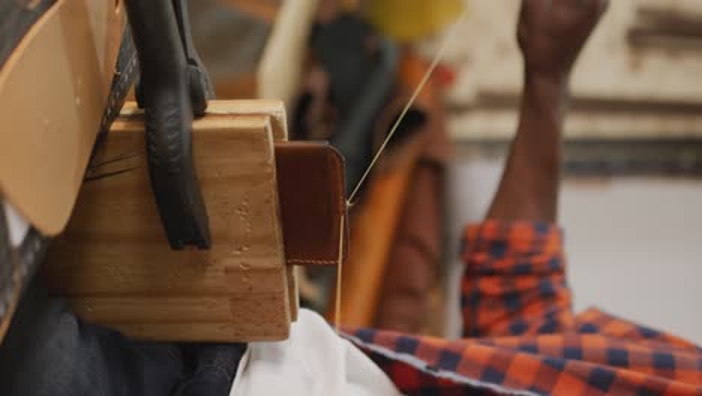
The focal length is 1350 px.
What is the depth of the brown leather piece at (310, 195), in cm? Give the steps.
Edge pixels: (308, 141), (316, 264)
Real span ≈ 8.9 cm
Span in pixels = sqrt((316 - 308)^2 + (264 - 141)^2) = 123 px
Distance = focal length * real span / span in pixels = 1350 * 8.9 / 123 = 97.7 cm
